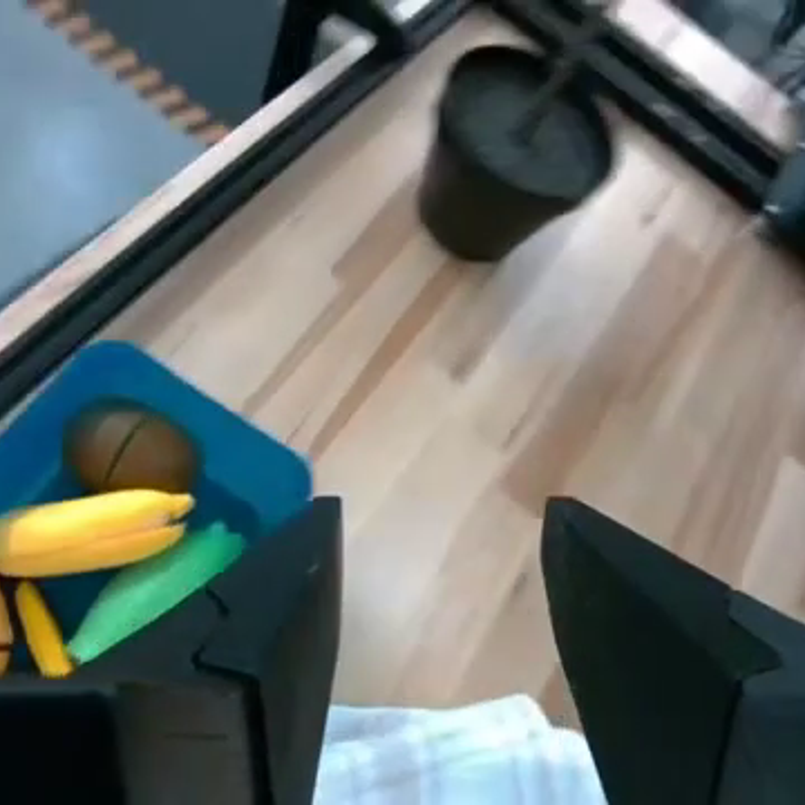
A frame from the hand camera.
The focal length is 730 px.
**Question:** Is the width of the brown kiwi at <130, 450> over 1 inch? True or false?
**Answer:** True.

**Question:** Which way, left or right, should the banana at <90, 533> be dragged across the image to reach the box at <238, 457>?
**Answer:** right

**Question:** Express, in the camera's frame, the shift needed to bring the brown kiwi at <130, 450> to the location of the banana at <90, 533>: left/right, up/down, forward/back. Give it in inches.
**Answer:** 0.4 to the left, 1.4 down, 1.0 back

